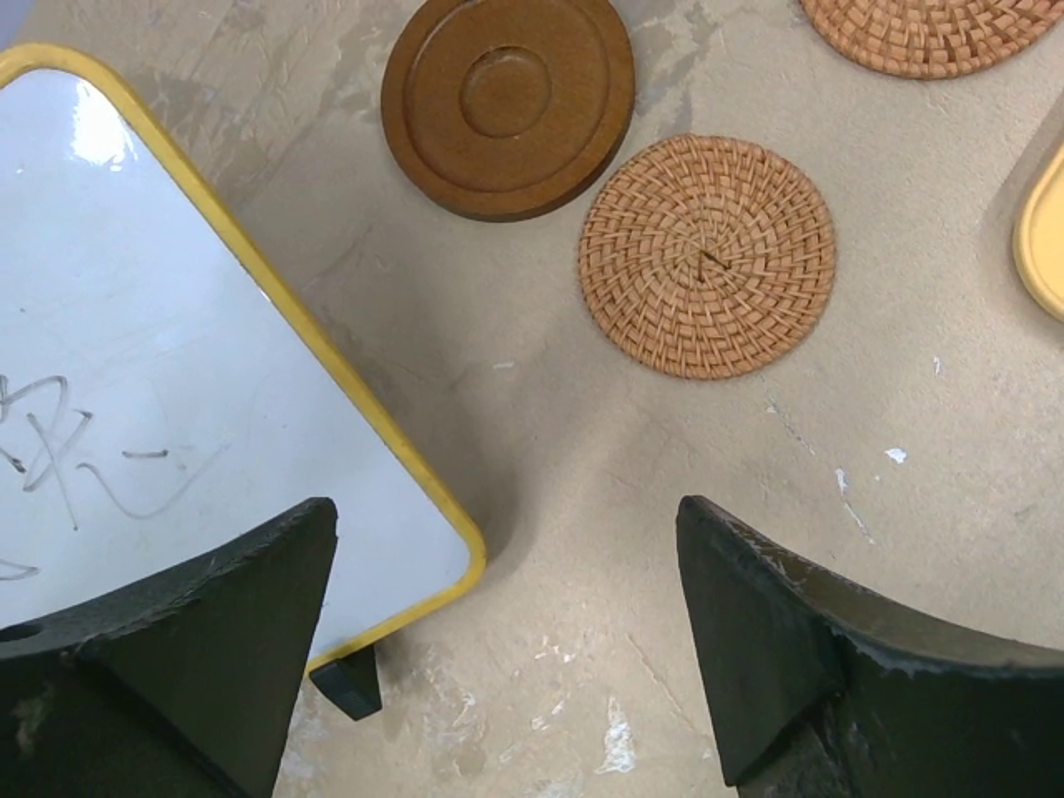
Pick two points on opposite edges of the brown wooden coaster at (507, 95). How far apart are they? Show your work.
Real span ≈ 10.7 cm
Edge pixels: (383, 110), (630, 110)
Span in the image = 630 − 383 = 247 px
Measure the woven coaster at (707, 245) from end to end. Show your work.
Real span ≈ 9.8 cm
Edge pixels: (579, 256), (833, 256)
Span in the image = 833 − 579 = 254 px
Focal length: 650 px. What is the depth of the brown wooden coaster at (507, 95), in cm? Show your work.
Distance = focal length × real span ÷ span in the image = 650 × 10.7 ÷ 247 = 28.2 cm
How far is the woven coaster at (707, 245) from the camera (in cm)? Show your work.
Distance = focal length × real span ÷ span in the image = 650 × 9.8 ÷ 254 = 25.1 cm
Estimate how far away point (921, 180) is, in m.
0.245
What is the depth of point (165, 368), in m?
0.199
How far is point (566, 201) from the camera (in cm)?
27.1
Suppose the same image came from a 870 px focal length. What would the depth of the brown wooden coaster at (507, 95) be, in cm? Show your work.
Distance = focal length × real span ÷ span in the image = 870 × 10.7 ÷ 247 = 37.7 cm
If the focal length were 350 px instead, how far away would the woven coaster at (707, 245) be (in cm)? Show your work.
Distance = focal length × real span ÷ span in the image = 350 × 9.8 ÷ 254 = 13.5 cm
